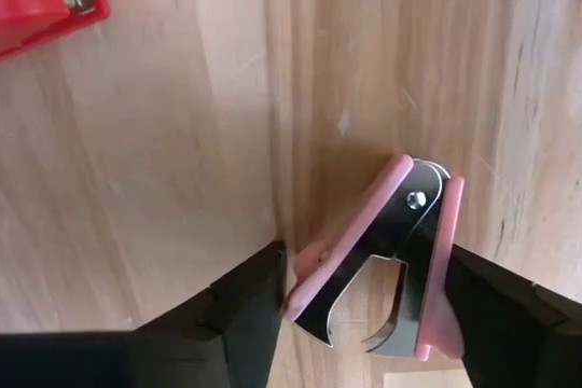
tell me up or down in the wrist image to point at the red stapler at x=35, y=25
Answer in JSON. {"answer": "up"}
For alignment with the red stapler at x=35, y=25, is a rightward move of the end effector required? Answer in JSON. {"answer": false}
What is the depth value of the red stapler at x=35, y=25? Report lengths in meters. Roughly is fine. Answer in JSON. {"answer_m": 0.08}
